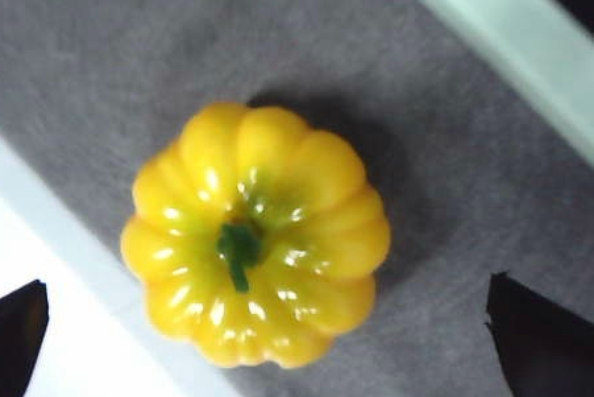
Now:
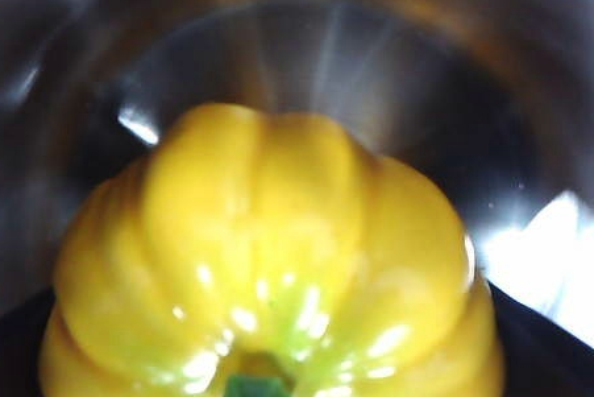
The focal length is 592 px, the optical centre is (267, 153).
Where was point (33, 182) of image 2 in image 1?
out of view
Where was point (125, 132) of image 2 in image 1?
out of view
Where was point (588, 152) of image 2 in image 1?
out of view
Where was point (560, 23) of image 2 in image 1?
out of view
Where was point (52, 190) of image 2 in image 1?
out of view
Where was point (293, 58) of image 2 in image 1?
out of view
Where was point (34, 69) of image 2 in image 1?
out of view
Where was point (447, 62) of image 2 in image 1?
out of view
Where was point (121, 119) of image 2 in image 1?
out of view
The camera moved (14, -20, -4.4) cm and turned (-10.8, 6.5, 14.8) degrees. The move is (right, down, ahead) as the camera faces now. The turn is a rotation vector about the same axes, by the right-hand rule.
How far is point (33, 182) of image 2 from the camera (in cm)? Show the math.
Same point in image 1: out of view, so can't triangulate
Depth ~ 15.8 cm
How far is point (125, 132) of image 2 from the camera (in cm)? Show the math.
Same point in image 1: out of view, so can't triangulate
Depth ~ 15.7 cm
